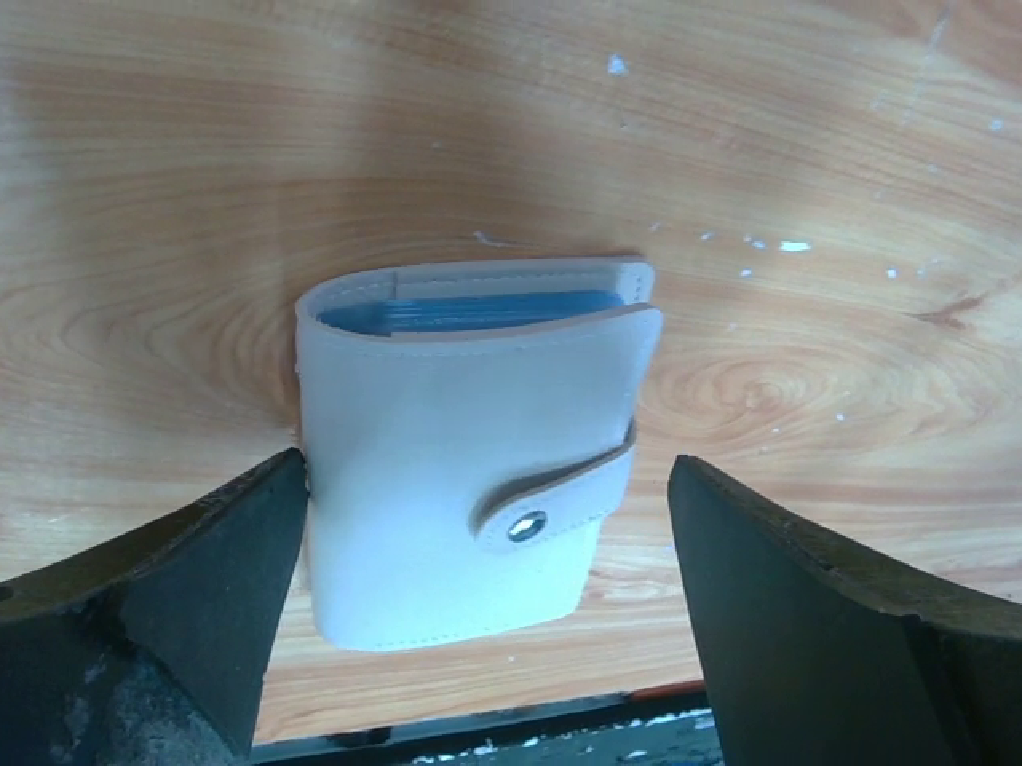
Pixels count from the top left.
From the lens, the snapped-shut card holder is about 13.6 cm away.
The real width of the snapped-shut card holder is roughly 7.5 cm.
